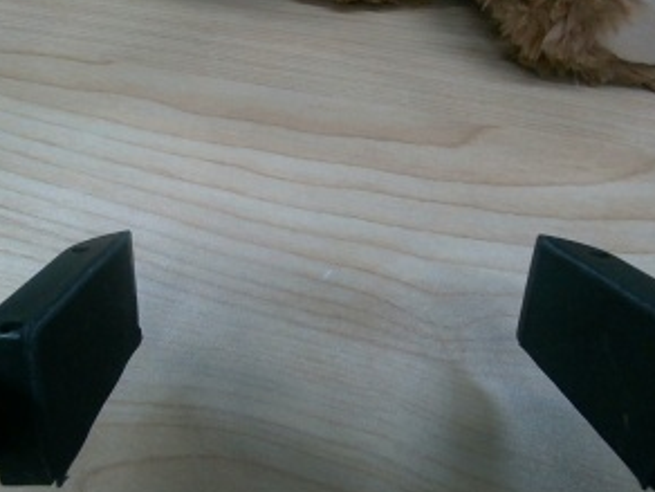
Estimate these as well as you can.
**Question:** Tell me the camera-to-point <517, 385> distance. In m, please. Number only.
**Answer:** 0.116

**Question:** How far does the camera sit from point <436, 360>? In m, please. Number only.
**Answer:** 0.118

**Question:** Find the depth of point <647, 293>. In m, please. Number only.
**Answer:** 0.074

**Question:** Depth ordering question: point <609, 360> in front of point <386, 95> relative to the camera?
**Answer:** yes

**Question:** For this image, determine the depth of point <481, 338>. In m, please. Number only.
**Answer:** 0.122

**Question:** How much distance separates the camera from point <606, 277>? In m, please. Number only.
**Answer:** 0.078

